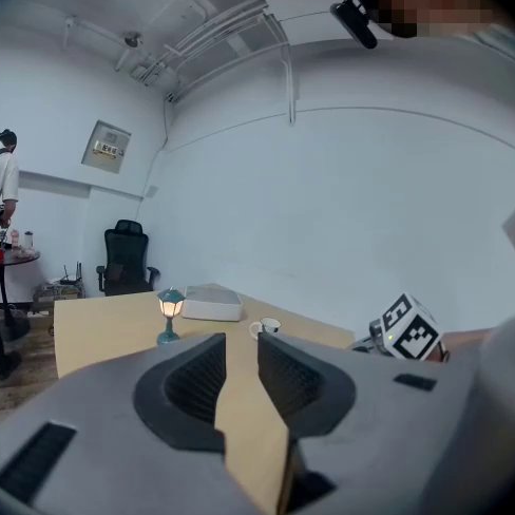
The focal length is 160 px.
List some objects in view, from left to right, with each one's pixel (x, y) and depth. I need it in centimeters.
- black office chair: [127, 244], 164.4 cm
- teal lantern lamp: [171, 300], 41.6 cm
- white box: [201, 302], 63.2 cm
- white cup: [270, 325], 51.3 cm

